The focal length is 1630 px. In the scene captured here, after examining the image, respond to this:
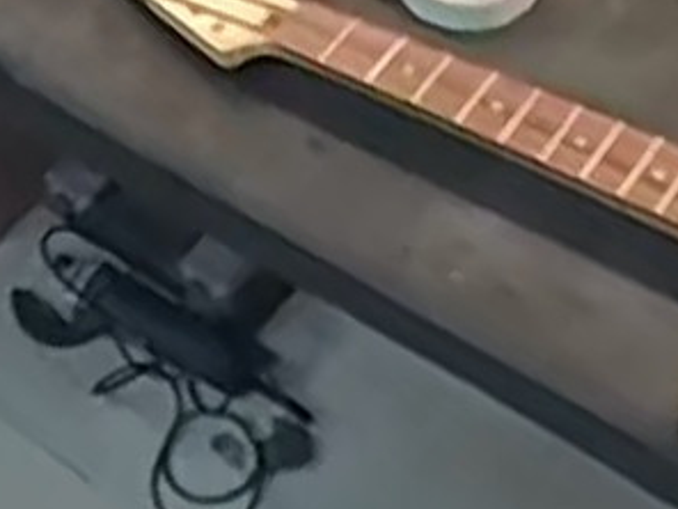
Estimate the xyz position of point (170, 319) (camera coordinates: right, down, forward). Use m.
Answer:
(-0.182, 0.071, 1.758)

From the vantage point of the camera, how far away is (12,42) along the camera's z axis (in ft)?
3.49

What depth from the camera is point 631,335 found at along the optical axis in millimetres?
923

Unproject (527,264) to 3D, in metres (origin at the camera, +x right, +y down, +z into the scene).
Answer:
(0.108, 0.006, 0.946)

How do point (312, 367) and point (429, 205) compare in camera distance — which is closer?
point (429, 205)

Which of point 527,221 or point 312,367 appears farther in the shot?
point 312,367

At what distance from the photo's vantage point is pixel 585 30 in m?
1.07

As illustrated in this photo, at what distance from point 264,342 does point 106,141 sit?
72.2cm

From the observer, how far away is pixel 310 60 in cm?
100.7

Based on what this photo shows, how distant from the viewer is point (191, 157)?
1.00 m

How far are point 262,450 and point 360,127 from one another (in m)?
0.77

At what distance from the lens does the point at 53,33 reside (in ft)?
3.50

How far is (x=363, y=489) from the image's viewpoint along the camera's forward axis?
5.531 feet

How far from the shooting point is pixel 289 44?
3.318 ft

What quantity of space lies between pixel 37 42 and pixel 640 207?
40.7cm

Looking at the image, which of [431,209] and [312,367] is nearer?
[431,209]

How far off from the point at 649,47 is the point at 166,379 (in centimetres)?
83.0

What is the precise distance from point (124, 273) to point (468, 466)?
43.0 cm

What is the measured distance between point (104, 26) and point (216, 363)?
28.63 inches

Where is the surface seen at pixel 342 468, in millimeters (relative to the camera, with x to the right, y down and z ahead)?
(3, 221, 1698)
